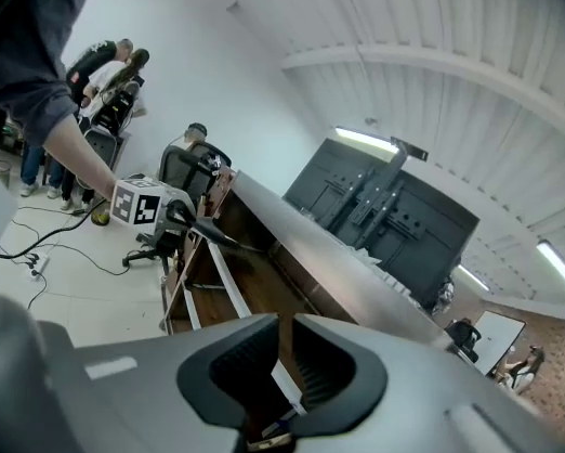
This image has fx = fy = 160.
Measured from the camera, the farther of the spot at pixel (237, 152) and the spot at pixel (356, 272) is the spot at pixel (237, 152).
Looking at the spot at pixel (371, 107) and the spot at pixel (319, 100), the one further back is the spot at pixel (319, 100).
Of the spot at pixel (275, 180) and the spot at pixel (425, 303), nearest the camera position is the spot at pixel (425, 303).
